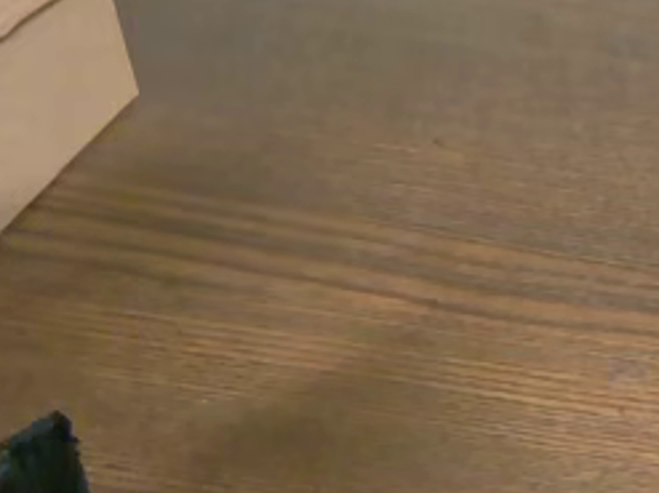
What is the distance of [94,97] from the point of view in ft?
1.06

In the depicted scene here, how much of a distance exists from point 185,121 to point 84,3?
5.6 cm

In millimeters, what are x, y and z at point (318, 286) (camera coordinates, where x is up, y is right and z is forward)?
(-12, -2, 283)

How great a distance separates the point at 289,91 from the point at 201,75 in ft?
0.12

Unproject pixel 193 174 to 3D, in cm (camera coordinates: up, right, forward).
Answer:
(2.6, -4.5, 31.7)

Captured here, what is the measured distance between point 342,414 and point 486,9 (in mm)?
202

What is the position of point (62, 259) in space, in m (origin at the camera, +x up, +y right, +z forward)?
(-0.003, -0.081, 0.296)

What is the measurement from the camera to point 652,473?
234 millimetres

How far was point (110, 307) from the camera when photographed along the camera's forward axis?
0.930ft

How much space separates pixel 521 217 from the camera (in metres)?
0.29

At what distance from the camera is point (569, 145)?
12.41 inches

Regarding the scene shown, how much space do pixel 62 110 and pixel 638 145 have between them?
20.4 centimetres

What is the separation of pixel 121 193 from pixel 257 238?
51mm

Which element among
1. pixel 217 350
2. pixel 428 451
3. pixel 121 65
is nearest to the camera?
pixel 428 451

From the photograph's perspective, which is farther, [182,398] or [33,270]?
[33,270]

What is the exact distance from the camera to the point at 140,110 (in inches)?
13.37

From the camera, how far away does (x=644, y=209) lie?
294 millimetres

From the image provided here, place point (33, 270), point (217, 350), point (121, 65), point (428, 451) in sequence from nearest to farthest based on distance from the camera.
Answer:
point (428, 451) < point (217, 350) < point (33, 270) < point (121, 65)

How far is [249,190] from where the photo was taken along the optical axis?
0.31 meters

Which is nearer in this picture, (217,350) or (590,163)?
(217,350)

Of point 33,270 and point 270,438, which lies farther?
point 33,270

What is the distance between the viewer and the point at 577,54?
1.148ft
